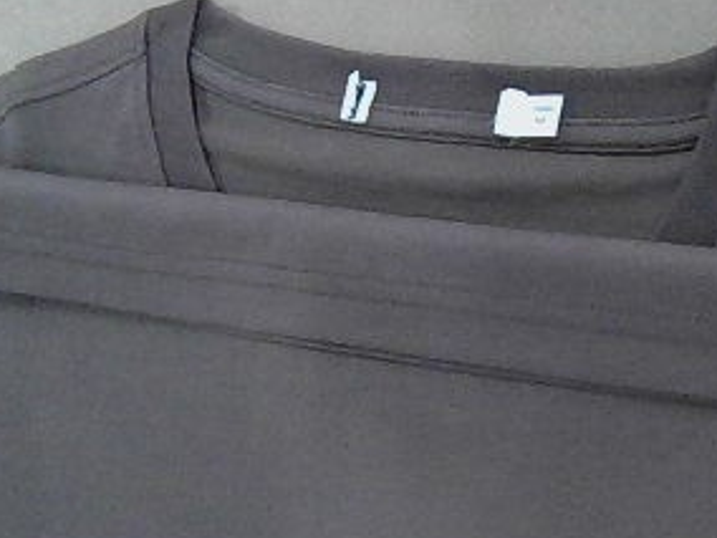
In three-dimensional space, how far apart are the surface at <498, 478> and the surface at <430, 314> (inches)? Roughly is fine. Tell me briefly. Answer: Just about 2 inches.
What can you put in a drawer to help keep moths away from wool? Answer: Cedar blocks or lavender
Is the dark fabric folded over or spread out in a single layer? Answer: It is folded over.
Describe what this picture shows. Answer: A dark grey shirt lies folded on a pale surface, with its neckline and two small white tags showing near the top.
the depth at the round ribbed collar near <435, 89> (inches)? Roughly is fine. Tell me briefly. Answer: 13 inches.
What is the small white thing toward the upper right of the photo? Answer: A clothing label
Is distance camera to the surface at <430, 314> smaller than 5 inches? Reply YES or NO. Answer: NO
